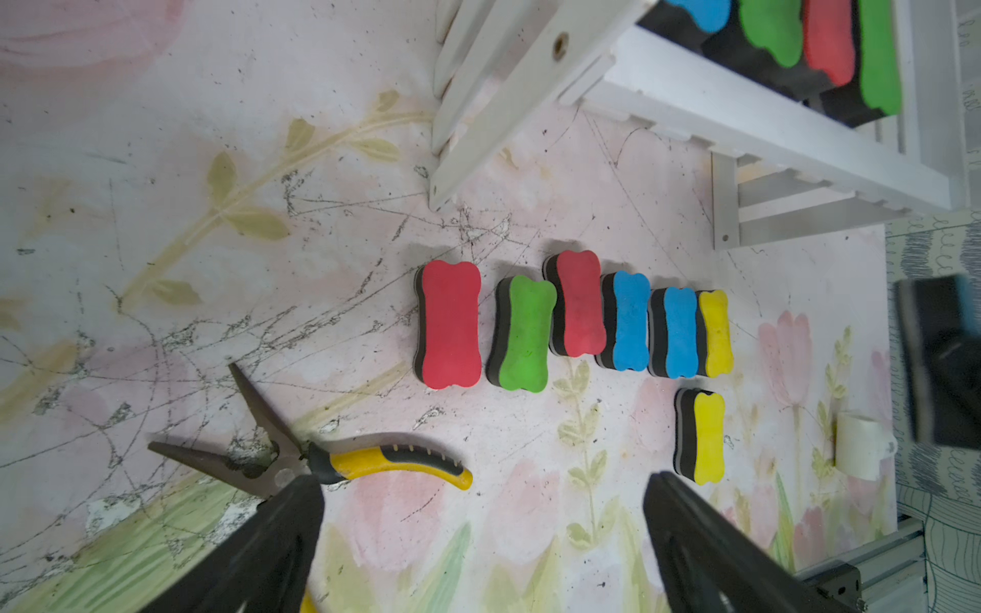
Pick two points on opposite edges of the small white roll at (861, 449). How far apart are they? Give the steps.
True size ~ 6.5 cm
Opposite edges: (854, 476), (871, 418)
Apparent size = sqrt((871 - 854)**2 + (476 - 418)**2) = 60 px
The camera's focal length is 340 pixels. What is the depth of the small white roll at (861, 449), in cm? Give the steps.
Depth = focal length * true size / apparent size = 340 * 6.5 / 60 = 36.8 cm
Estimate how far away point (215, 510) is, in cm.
17.2
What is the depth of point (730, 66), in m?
0.125
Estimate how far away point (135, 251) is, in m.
0.165
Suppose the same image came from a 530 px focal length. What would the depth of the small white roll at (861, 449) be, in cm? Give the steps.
Depth = focal length * true size / apparent size = 530 * 6.5 / 60 = 57.4 cm
